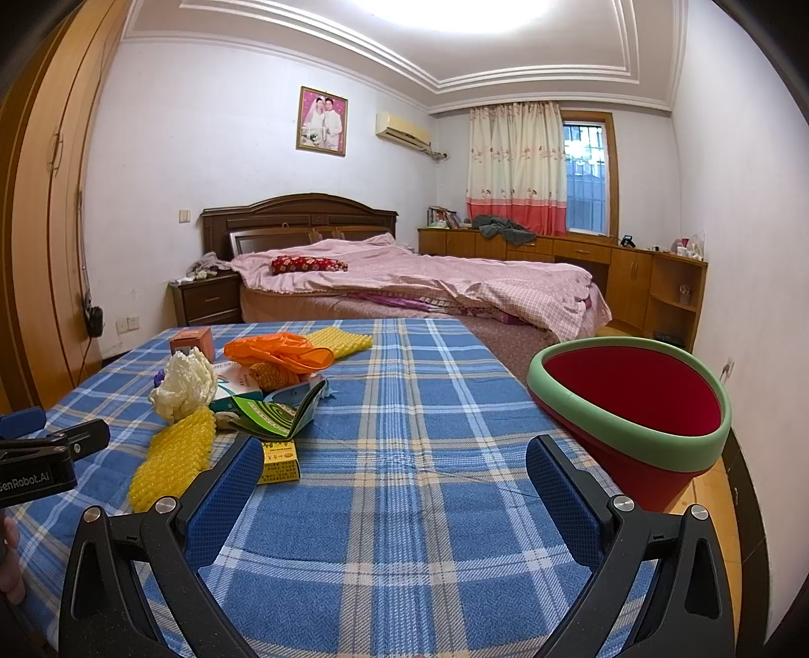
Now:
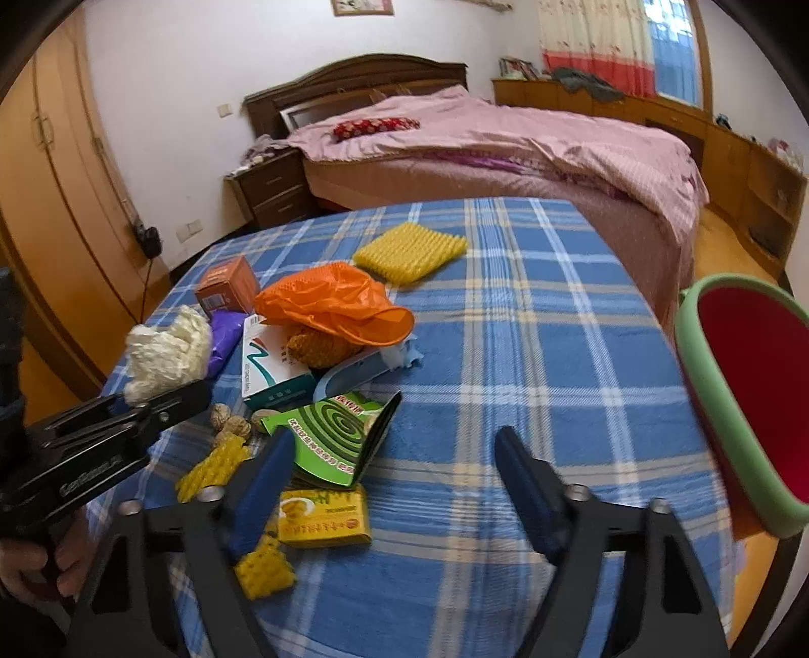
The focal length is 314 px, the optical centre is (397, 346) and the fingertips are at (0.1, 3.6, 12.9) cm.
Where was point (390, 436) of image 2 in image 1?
[313, 427]
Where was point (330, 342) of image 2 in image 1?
[278, 371]
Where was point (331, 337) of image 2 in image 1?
[279, 367]
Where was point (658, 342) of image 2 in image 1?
[511, 383]
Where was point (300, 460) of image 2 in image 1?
[255, 420]
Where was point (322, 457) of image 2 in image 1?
[269, 422]
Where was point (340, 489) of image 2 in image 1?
[280, 439]
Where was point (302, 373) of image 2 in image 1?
[255, 390]
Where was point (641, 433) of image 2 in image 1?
[496, 423]
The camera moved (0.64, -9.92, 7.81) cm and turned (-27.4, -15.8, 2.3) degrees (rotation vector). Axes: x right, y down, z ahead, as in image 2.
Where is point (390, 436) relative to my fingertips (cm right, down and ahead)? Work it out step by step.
Match in image 1: (313, 427)
Lens distortion: small
Corrected for the turn = (313, 427) rotated by (27.4, 15.8, -2.3) degrees = (404, 274)
Disparity in y = 274 − 436 = -162 px
Pixels from centre = 274 − 346 = -72 px
Depth = (focal length × move down − pixels from centre × move ahead) / disparity = (314 × (-9.92) − (-72) × 7.81) / (-162) = (-3114.88 − (-562.32)) / (-162) = -2552.56 / (-162) = 15.8 cm
Right of the camera = (x − centre x) × depth / focal length = (390 − 397) × 15.8 / 314 = -0.4 cm
Down from the camera = (y − centre y) × depth / focal length = (436 − 346) × 15.8 / 314 = 4.5 cm
Offset = (right, down, depth) − fingertips = (-0.4, 4.5, 15.8) − (0.1, 3.6, 12.9) = (-0.5, 0.9, 2.9) cm
Between the fingers? no
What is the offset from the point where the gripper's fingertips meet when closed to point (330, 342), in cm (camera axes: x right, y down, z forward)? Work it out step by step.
Match in image 1: (278, 371)
Lens distortion: small
Corrected for the turn = (278, 371) rotated by (27.4, 15.8, -2.3) degrees = (364, 220)
Disparity in y = 220 − 342 = -122 px
Pixels from centre = 220 − 346 = -126 px
Depth = (focal length × move down − pixels from centre × move ahead) / disparity = (314 × (-9.92) − (-126) × 7.81) / (-122) = (-3114.88 − (-984.06)) / (-122) = -2130.82 / (-122) = 17.5 cm
Right of the camera = (x − centre x) × depth / focal length = (330 − 397) × 17.5 / 314 = -3.7 cm
Down from the camera = (y − centre y) × depth / focal length = (342 − 346) × 17.5 / 314 = -0.2 cm
Offset = (right, down, depth) − fingertips = (-3.7, -0.2, 17.5) − (0.1, 3.6, 12.9) = (-3.8, -3.8, 4.6) cm
Between the fingers? no
